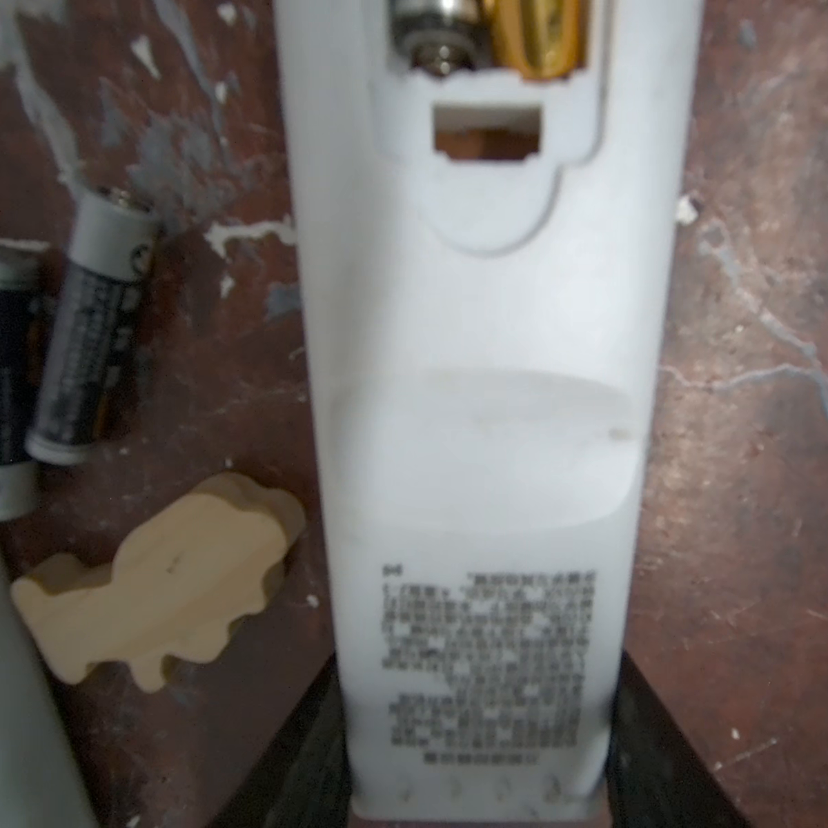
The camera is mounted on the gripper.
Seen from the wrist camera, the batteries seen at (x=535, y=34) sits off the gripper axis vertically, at 10 cm up.
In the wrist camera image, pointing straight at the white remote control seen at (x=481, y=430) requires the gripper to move up.
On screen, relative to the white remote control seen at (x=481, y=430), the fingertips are lower.
